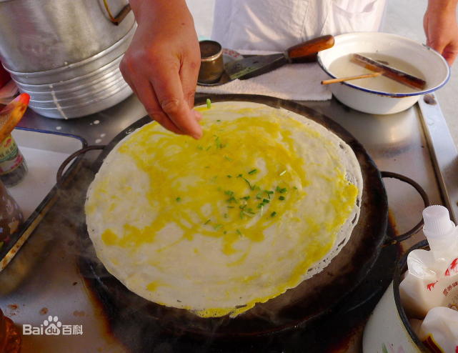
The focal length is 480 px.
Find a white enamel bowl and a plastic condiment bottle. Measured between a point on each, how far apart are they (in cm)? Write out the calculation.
White enamel bowl: pixel (392, 49), depth: about 90.2 cm
Plastic condiment bottle: pixel (432, 266), depth: about 48.6 cm
Gap across the image: about 34.6 cm
Depth gap = 90.2 - 48.6 = 41.6 cm
Straight-line distance = sqrt(gap across the image^2 + depth gap^2) = sqrt(34.6^2 + 41.6^2) = 54.1 cm
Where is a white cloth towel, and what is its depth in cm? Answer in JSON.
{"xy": [279, 83], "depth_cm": 92.9}
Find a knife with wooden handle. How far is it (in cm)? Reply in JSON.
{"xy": [279, 59], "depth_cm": 94.8}
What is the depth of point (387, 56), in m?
0.90
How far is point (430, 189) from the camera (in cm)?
75.3
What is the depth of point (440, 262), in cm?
48.2
